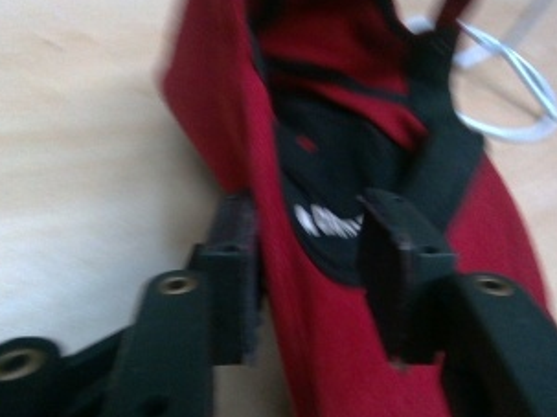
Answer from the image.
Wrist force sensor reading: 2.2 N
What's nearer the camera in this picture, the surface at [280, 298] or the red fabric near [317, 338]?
surface at [280, 298]
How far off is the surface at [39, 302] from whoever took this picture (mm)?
152
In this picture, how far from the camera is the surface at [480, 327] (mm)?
61
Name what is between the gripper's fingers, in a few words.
Red and black fabric
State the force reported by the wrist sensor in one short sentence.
The wrist force sensor reads 2.2 N.
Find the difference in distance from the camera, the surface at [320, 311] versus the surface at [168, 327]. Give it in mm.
115
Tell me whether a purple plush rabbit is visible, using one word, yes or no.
No
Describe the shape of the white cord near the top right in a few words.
Curved, looping thin strands
